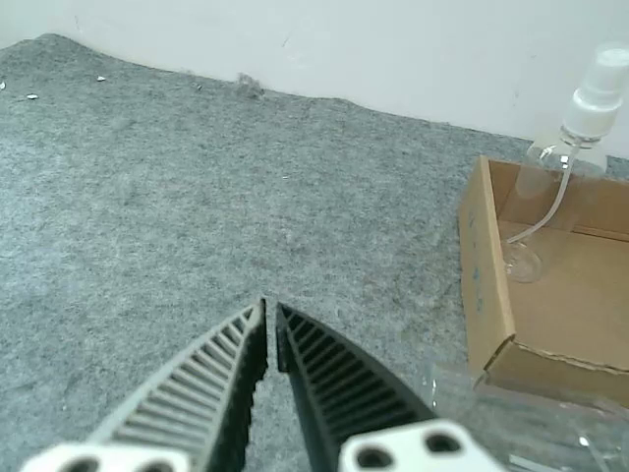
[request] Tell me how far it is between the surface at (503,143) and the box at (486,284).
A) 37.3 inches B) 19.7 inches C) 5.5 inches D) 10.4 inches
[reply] D
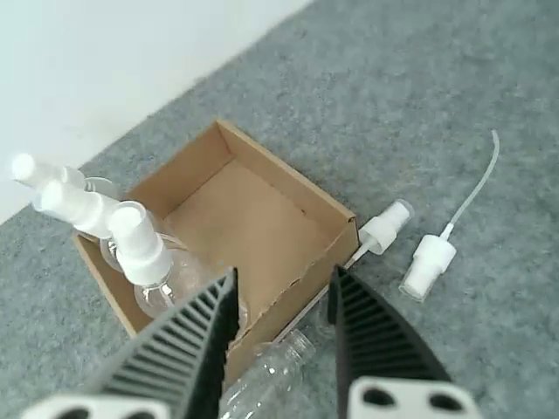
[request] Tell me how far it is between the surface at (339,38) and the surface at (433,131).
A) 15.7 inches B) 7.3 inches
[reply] B
